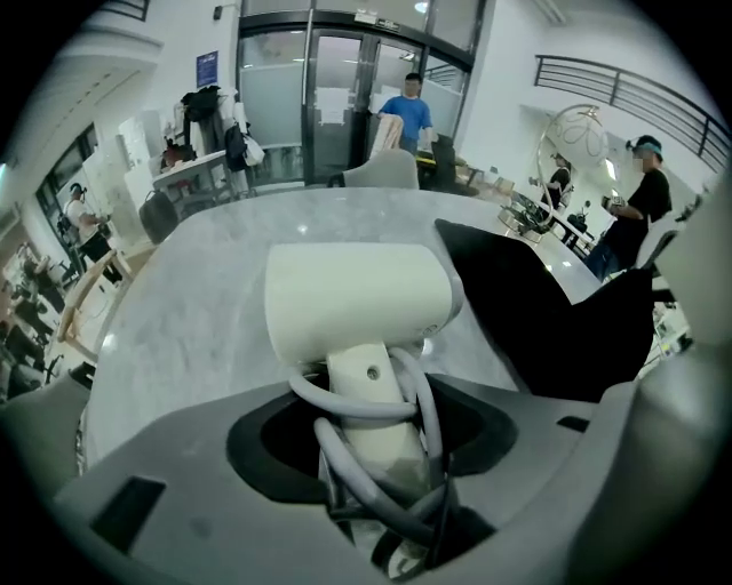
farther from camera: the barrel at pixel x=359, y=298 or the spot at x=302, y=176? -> The spot at x=302, y=176 is more distant.
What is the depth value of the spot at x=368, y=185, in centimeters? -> 101.5 centimeters.
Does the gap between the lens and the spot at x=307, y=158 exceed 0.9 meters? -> Yes.
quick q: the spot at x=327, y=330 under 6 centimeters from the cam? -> No.
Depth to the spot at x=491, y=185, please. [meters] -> Depth: 2.524 meters.
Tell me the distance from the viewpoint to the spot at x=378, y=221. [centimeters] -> 28.2 centimeters.
